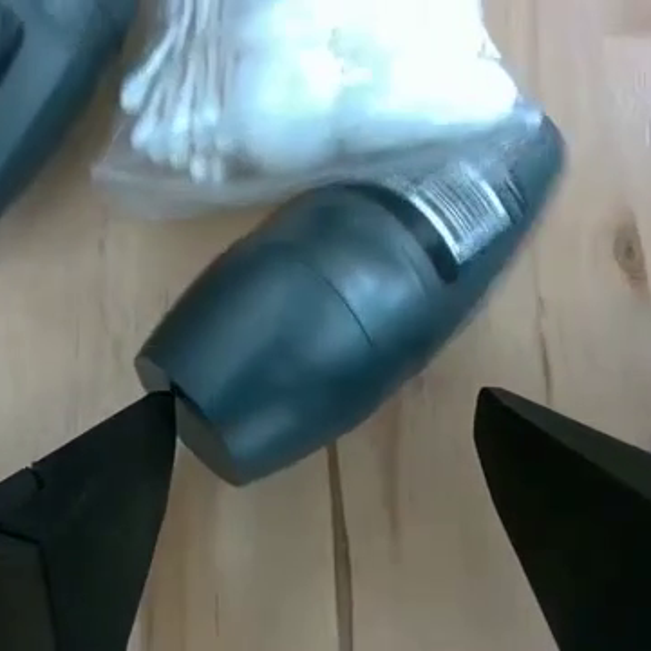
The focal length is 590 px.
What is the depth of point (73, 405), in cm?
13.5
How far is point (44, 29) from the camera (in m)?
0.12
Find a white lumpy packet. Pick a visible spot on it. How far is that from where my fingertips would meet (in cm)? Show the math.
Where the fingertips would meet: pixel (339, 423), depth: about 10.9 cm
White lumpy packet: pixel (283, 98), depth: about 11.6 cm
Ahead = object depth - fingertip depth = 11.6 - 10.9 = 0.7 cm
Right of the fingertips: about -1.0 cm
Down from the fingertips: about -6.3 cm
Straight-line distance = sqrt(ahead^2 + right^2 + down^2) = sqrt(0.7^2 + (-1.0)^2 + (-6.3)^2) = 6.4 cm
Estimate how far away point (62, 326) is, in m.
0.14
